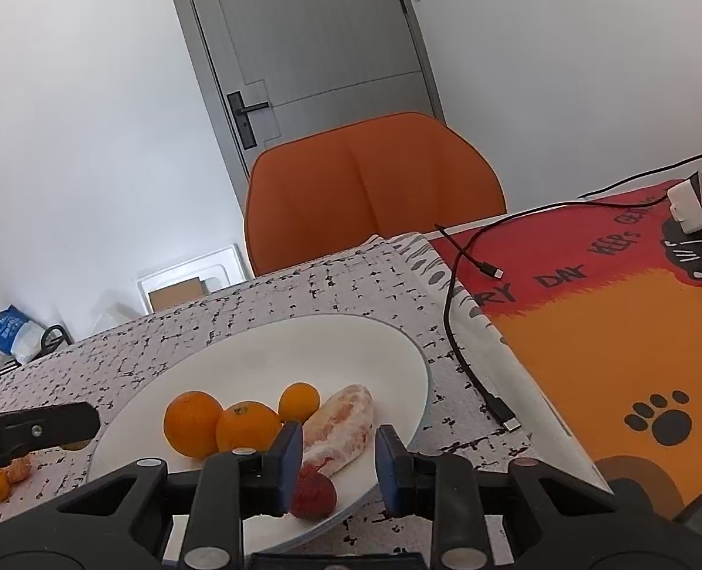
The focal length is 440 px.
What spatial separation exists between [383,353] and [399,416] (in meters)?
0.054

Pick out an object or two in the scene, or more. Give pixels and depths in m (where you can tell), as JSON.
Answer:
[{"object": "orange mat", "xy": [618, 352], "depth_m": 0.249}, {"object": "black cable", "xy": [447, 314]}, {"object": "small red fruit", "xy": [313, 494], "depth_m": 0.180}, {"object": "smaller mandarin", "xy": [299, 401], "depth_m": 0.249}]

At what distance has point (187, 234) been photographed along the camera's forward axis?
1717 millimetres

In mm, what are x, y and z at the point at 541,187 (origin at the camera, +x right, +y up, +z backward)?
(529, 280, -1126)

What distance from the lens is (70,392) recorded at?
1.301ft

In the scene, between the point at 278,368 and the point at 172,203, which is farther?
the point at 172,203

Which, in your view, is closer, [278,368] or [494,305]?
[278,368]

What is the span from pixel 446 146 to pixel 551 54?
1.310ft

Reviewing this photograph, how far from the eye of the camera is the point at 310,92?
1.589 metres

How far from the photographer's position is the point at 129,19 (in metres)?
1.381

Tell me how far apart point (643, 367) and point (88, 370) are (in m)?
0.538

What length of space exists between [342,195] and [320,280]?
0.363 meters

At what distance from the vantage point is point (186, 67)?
1.494 m

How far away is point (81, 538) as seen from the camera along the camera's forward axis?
5.0 centimetres

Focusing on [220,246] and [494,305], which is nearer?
[494,305]

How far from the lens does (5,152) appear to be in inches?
57.35

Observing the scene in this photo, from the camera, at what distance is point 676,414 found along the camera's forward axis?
184 mm

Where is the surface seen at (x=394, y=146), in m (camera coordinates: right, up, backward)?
(0.085, 0.268, -0.819)
